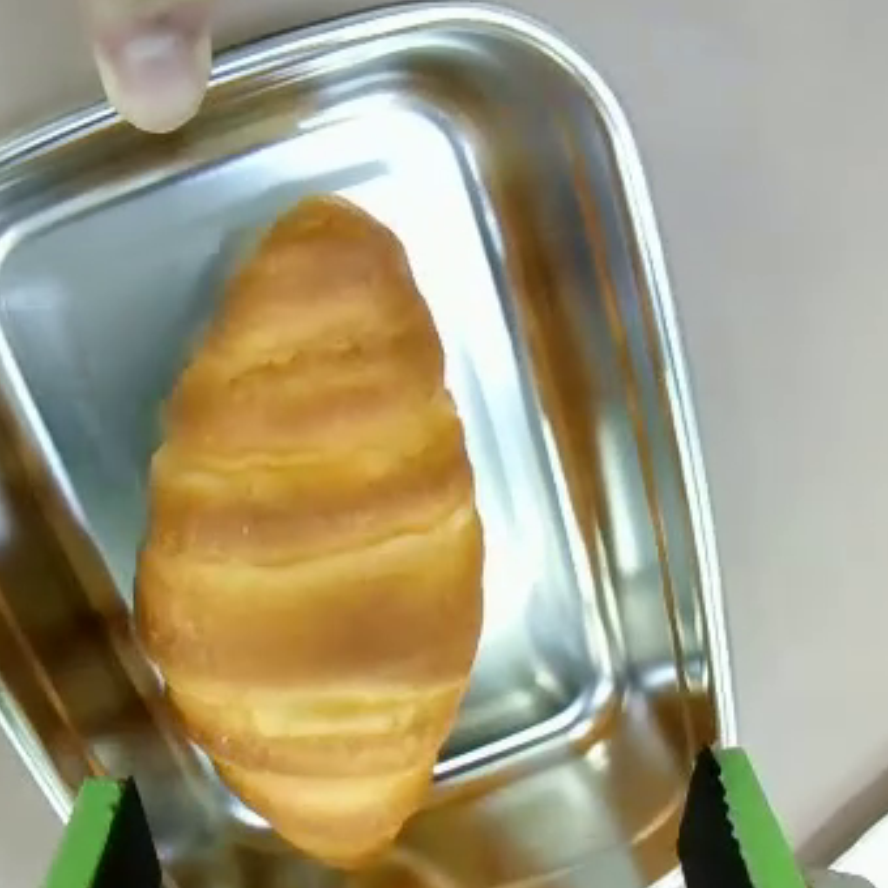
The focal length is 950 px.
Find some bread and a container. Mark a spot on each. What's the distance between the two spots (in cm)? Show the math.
Bread: at (312, 552), depth ~ 16.4 cm
Container: at (22, 304), depth ~ 17.5 cm
Gap in the image plane ~ 7.5 cm
Depth gap = 17.5 - 16.4 = 1.1 cm
Distance = sqrt(gap in the image plane**2 + depth gap**2) = sqrt(7.5**2 + 1.1**2) = 7.6 cm
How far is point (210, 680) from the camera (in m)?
0.171
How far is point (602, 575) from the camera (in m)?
0.216
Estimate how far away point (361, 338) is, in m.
0.158
